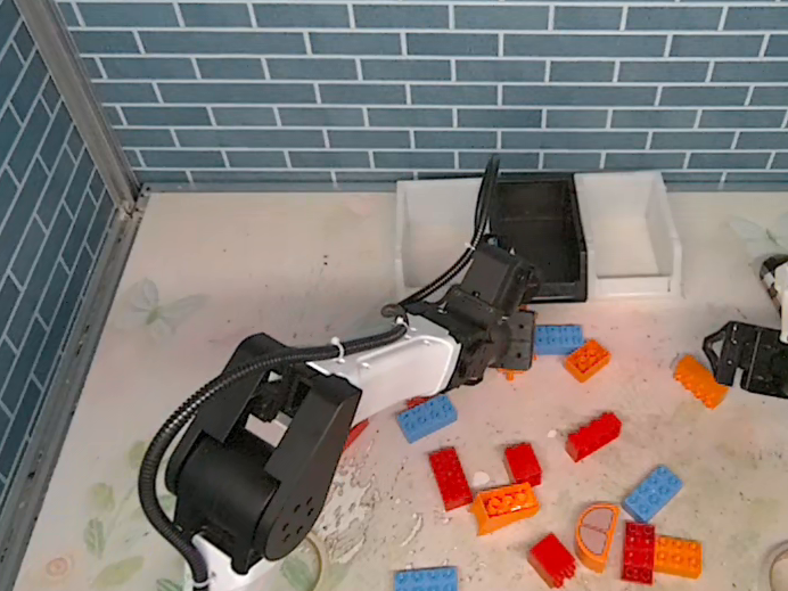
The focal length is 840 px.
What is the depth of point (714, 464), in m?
0.965
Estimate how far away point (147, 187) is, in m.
1.267
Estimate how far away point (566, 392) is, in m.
1.026
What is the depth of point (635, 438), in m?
0.983
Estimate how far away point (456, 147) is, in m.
1.220
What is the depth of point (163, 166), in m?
1.245
